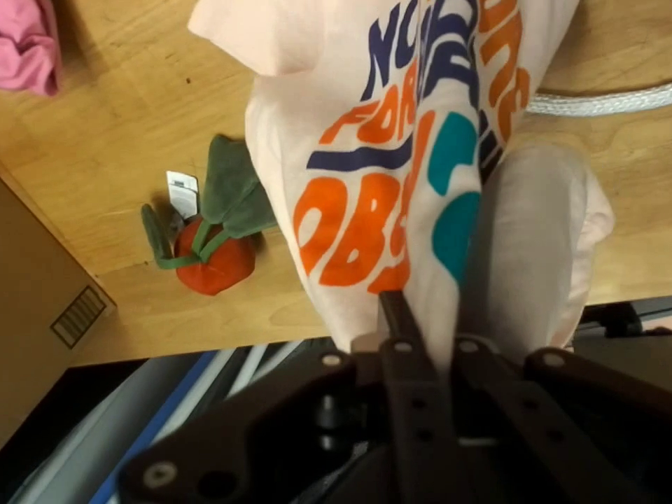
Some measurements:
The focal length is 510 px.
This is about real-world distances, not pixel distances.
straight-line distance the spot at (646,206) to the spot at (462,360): 36.0 cm.
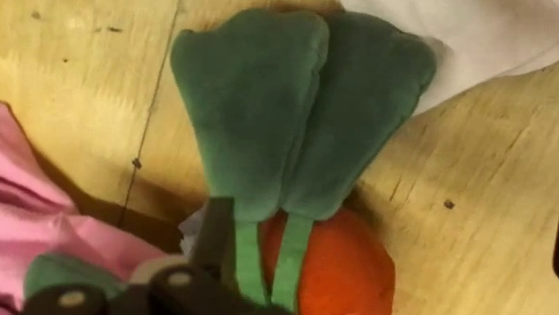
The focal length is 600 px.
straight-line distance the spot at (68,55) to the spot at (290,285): 14.6 cm.
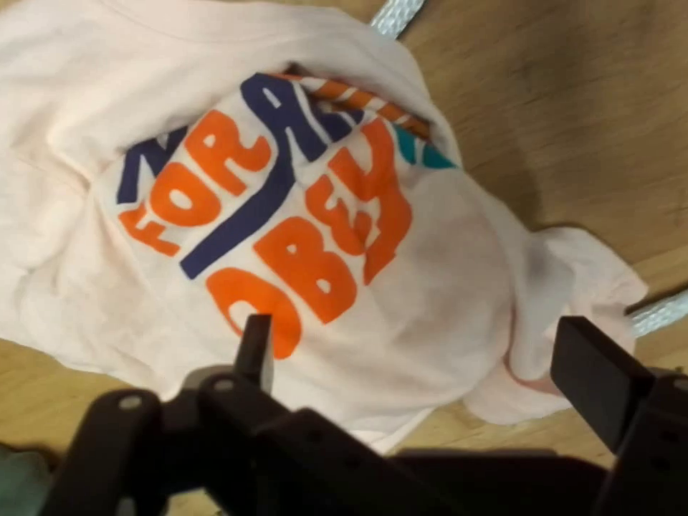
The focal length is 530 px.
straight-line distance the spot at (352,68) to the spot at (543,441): 24.7 cm.
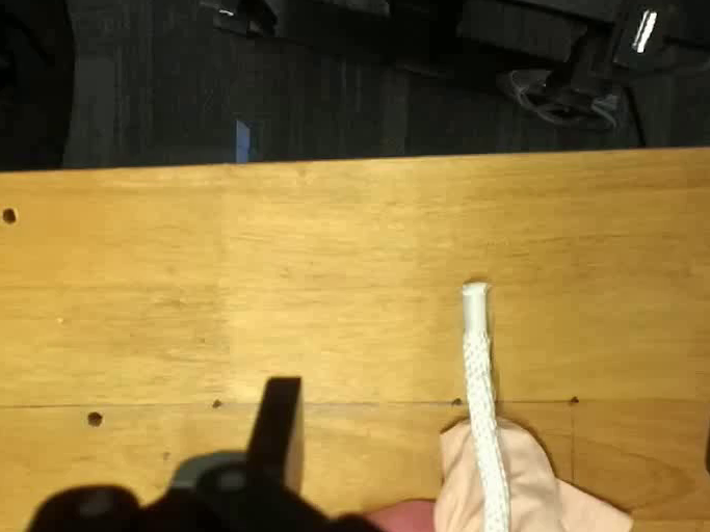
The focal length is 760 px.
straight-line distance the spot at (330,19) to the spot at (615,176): 75.8 cm.
